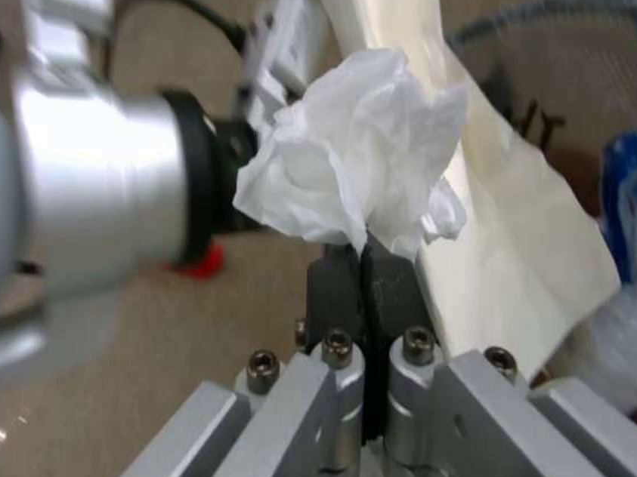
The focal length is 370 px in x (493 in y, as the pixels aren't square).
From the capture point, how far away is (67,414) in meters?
0.660

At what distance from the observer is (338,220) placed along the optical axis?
0.135m

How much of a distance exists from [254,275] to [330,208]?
0.557 metres

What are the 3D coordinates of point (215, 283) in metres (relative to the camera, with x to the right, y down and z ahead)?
(-0.191, 0.063, 0.690)

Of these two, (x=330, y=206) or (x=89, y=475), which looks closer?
(x=330, y=206)

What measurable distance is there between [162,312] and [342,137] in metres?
0.646

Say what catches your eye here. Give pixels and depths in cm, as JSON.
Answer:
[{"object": "tissue", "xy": [354, 172], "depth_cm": 13.7}]

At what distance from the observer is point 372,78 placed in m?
0.134

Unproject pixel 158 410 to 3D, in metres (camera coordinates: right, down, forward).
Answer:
(-0.274, 0.222, 0.625)

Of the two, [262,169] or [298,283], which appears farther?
[298,283]

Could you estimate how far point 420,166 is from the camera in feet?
0.451

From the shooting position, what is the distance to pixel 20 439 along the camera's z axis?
0.657 meters

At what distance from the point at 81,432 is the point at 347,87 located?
0.728 meters

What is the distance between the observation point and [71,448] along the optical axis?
63.7 centimetres

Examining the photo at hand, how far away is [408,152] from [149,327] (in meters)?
0.665

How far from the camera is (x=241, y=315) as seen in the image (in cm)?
65.6

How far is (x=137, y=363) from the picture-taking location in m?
0.666
